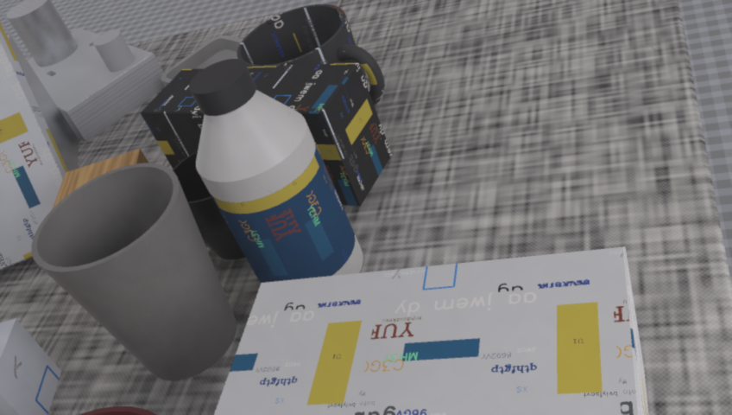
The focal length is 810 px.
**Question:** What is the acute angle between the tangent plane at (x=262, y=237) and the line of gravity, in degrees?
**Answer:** 0 degrees.

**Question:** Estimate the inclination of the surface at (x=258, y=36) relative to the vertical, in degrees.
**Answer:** 0 degrees.

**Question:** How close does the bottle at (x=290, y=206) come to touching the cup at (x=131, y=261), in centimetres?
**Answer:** 1.1 cm.

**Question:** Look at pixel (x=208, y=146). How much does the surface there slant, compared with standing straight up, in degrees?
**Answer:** 33 degrees.

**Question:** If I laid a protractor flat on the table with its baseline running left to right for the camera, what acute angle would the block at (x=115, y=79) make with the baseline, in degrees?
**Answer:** 46 degrees.

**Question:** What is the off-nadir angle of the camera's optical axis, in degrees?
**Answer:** 53 degrees.

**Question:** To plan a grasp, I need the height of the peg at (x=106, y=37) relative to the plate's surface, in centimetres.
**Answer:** 2.7 cm.

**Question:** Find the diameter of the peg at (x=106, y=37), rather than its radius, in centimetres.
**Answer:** 2.5 cm.

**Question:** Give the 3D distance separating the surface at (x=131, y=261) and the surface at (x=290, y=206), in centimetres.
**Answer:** 8.2 cm.

